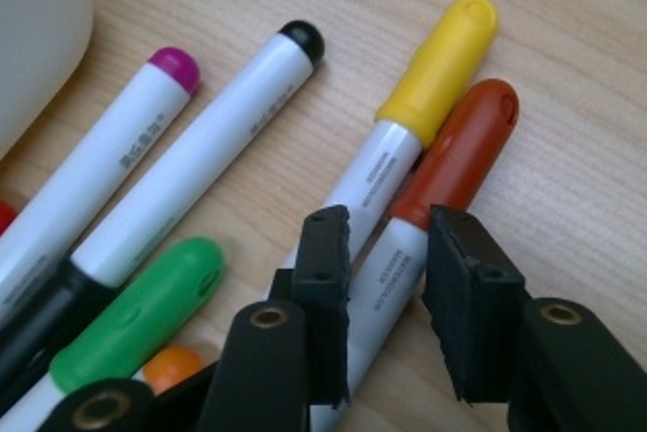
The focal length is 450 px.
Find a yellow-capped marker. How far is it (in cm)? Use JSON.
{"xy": [439, 60], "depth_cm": 12.0}
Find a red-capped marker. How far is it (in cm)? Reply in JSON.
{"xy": [453, 149], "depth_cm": 11.5}
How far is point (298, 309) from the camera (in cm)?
6.9
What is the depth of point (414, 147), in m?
0.12
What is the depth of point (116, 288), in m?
0.12
